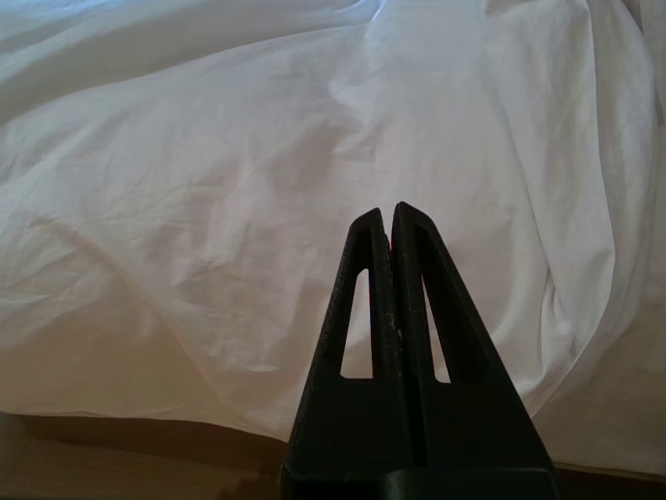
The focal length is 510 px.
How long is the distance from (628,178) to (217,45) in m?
0.397

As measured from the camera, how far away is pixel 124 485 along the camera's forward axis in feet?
2.508

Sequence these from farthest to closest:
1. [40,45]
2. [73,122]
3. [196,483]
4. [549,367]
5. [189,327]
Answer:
1. [196,483]
2. [40,45]
3. [73,122]
4. [189,327]
5. [549,367]

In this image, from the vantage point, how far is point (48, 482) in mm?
770

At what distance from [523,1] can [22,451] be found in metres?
0.907

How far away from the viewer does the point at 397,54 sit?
0.474 metres

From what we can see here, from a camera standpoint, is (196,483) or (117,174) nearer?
(117,174)

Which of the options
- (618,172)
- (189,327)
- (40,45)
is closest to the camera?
(618,172)

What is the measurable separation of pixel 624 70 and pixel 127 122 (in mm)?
377

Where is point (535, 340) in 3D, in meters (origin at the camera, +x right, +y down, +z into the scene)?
(0.123, 0.055, 0.306)

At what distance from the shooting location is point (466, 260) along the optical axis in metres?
0.326

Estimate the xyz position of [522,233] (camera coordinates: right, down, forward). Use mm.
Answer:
(123, -10, 328)

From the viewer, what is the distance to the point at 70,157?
1.282 feet

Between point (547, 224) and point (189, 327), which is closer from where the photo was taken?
point (547, 224)

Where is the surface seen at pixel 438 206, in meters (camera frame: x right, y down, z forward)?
(0.072, -0.030, 0.345)

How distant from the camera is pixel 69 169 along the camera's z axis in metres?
0.385

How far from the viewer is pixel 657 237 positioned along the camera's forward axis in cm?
40.3

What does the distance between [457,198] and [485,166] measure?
3.3 centimetres

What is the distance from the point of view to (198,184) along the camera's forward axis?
37.3 cm

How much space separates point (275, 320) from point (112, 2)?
17.81 inches

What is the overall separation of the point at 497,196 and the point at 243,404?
0.234m

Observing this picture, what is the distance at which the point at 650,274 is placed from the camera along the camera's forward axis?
391 mm
